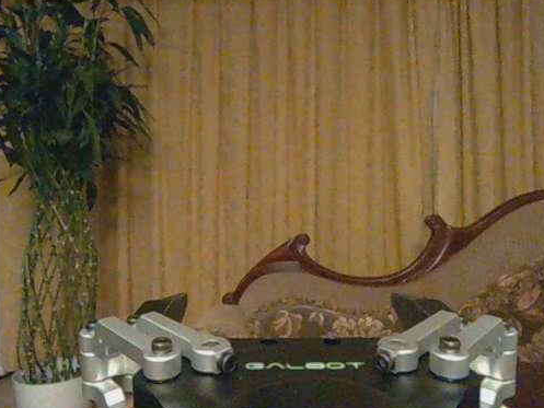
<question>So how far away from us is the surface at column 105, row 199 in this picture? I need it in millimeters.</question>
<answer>2427 mm</answer>
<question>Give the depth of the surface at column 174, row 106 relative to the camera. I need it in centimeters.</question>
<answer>241.1 cm</answer>
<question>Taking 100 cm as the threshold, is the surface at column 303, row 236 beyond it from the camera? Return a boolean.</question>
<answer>True</answer>
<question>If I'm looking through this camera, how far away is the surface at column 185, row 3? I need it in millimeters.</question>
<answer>2396 mm</answer>
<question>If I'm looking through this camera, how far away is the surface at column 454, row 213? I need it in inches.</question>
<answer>89.8 in</answer>
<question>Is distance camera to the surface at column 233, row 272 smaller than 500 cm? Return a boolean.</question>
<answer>True</answer>
